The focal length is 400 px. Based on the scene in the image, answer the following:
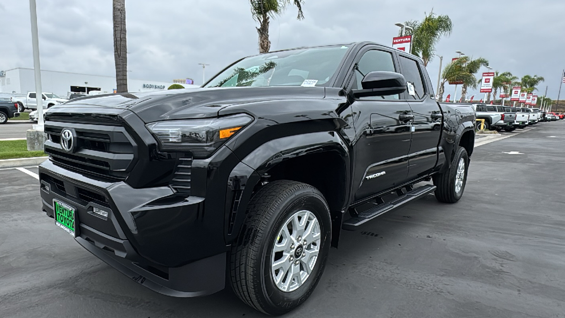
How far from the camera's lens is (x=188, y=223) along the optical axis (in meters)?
2.03

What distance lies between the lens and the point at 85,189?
2.29m

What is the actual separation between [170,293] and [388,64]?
303 centimetres

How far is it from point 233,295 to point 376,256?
4.85ft

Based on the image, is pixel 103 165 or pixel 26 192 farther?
pixel 26 192

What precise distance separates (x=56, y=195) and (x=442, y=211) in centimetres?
463

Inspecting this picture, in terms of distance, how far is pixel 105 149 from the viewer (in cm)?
226

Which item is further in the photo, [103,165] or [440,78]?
[440,78]

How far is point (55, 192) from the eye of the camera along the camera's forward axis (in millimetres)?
2657

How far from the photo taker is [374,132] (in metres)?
3.33

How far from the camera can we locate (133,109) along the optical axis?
2.18 m

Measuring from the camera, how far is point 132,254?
206cm

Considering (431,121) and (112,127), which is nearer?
(112,127)

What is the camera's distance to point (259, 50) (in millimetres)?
14175

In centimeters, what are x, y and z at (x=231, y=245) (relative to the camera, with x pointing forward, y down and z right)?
(228, 50, -29)

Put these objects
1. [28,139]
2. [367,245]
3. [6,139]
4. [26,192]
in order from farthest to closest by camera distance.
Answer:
[6,139], [28,139], [26,192], [367,245]

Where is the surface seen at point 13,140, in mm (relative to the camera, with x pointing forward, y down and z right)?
(11852, -573, -8332)

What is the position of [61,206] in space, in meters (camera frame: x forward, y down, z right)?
(2.48, 0.31, -1.43)

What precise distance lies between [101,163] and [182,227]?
2.17 ft

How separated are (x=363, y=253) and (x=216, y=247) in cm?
200

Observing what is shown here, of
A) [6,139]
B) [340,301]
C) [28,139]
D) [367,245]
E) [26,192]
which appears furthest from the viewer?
[6,139]

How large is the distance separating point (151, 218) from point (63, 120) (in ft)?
3.91

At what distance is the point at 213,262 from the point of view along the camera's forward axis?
2197mm
